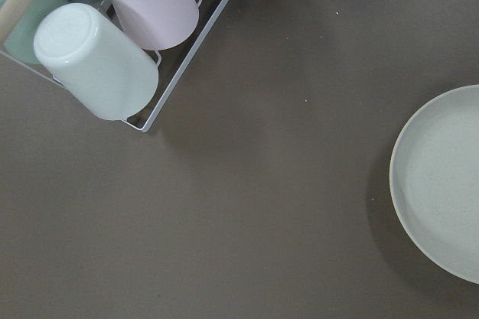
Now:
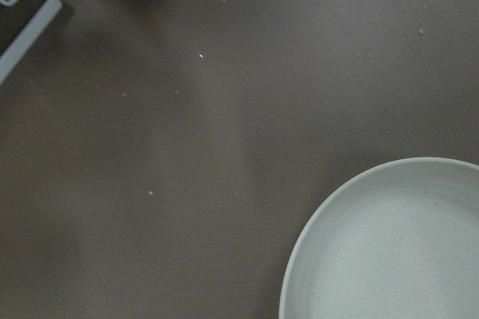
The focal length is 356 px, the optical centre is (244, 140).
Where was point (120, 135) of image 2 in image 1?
[285, 64]
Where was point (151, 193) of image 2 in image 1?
[306, 100]
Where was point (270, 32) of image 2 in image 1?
out of view
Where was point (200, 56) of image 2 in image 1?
[337, 13]
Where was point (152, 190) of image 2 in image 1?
[307, 99]
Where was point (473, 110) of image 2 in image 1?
out of view
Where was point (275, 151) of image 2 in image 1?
[386, 78]
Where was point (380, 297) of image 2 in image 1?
[449, 170]
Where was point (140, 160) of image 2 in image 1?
[298, 80]
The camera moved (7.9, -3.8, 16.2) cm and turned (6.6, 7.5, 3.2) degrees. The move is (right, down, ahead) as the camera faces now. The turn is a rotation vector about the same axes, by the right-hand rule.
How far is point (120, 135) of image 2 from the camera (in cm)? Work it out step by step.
Match in image 1: (285, 64)
Lens distortion: small
Corrected for the turn = (285, 64) rotated by (-6.6, -7.5, -3.2) degrees = (235, 106)
Parallax in x = 235 - 120 = 115 px
Pixels from centre = 235 - 244 = -9 px
Depth = (focal length · move right - pixels from centre · move ahead) / parallax = (356 · 7.9 - (-9) · 16.2) / 115 = (2812.4 - (-145.8)) / 115 = 2958.2 / 115 = 25.7 cm
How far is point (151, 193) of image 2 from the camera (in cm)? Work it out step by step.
Match in image 1: (306, 100)
Lens distortion: small
Corrected for the turn = (306, 100) rotated by (-6.6, -7.5, -3.2) degrees = (257, 139)
Parallax in x = 257 - 151 = 106 px
Pixels from centre = 257 - 244 = 13 px
Depth = (focal length · move right - pixels from centre · move ahead) / parallax = (356 · 7.9 - 13 · 16.2) / 106 = (2812.4 - 210.6) / 106 = 2601.8 / 106 = 24.5 cm
